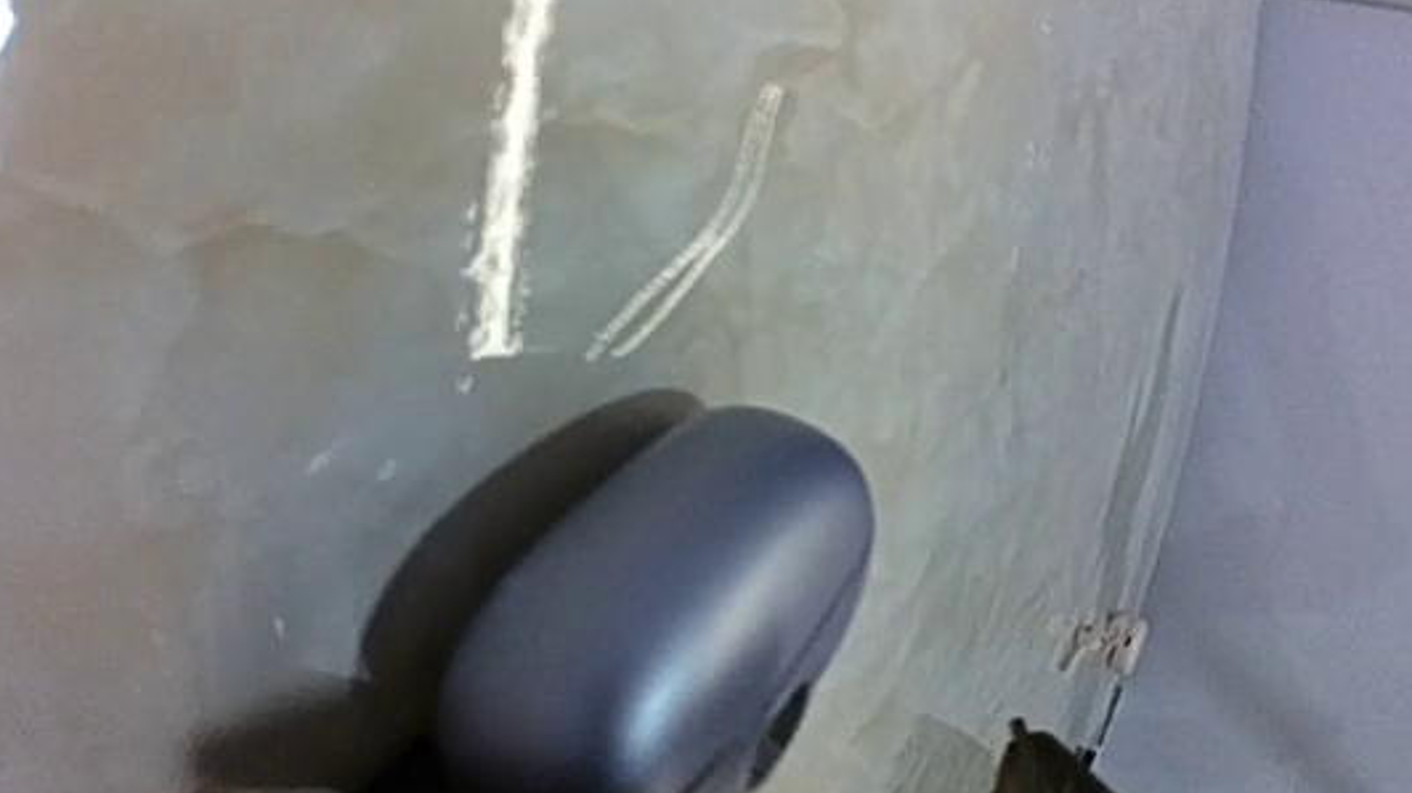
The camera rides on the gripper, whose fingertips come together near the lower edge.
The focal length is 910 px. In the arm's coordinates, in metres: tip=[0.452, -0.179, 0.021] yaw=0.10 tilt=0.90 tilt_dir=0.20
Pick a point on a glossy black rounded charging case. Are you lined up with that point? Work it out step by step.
Glossy black rounded charging case: pixel (633, 677)
Spot straight below the gripper: (730, 786)
Offset right in the image ≈ -0.012 m
Offset up in the image ≈ 0.026 m
Image right, in the arm's axes = (cos(yaw), sin(yaw)) = (cos(0.10), sin(0.10)) = (0.995, 0.100)
Image up, in the arm's axes = (-sin(yaw), cos(yaw)) = (-0.100, 0.995)
Move = offset right · image right + offset up · image up = -0.012 · (0.995, 0.100) + 0.026 · (-0.100, 0.995) = (-0.015, 0.025) m
Goal = tip + move = (0.452, -0.179) + (-0.015, 0.025) = (0.437, -0.154) m
Length of the move = √((-0.015)² + 0.025²) = 0.029 m
Lined up (within 0.02 m)? 0.029 ≥ 0.02, so no
